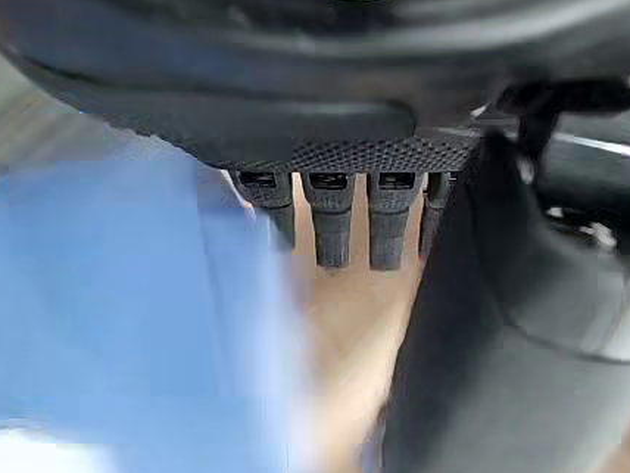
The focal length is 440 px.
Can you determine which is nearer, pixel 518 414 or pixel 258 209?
pixel 518 414

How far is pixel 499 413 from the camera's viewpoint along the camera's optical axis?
0.195 feet

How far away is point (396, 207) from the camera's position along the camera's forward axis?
0.124 m

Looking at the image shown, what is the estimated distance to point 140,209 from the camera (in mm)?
158

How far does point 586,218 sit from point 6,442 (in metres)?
0.178

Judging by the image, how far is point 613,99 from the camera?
49 mm

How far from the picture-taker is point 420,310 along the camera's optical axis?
0.068m

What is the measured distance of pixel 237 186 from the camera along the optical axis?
0.406 feet

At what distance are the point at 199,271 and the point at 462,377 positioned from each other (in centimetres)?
11.3

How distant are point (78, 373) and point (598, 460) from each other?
0.494 feet

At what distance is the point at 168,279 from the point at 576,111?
13.7 centimetres

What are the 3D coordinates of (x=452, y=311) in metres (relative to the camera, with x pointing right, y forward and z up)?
(0.019, 0.059, -0.010)

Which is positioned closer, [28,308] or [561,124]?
[561,124]

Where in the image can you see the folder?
[58, 366]

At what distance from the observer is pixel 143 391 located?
15.4 centimetres

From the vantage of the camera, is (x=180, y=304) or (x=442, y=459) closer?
(x=442, y=459)

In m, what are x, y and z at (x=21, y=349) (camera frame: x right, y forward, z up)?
(-0.094, 0.152, -0.037)

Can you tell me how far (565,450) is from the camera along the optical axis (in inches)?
2.35
